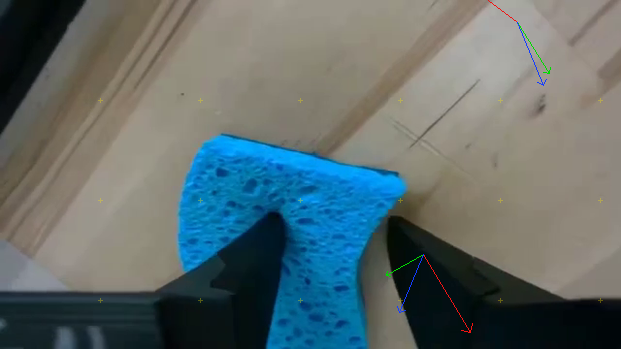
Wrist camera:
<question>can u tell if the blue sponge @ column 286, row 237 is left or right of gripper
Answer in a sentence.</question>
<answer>Aligning the TCP with the blue sponge @ column 286, row 237 requires a shift to the left.</answer>
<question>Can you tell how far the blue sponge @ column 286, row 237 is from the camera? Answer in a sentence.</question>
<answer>From the viewpoint of this photo, the blue sponge @ column 286, row 237 is 0.095 m away.</answer>
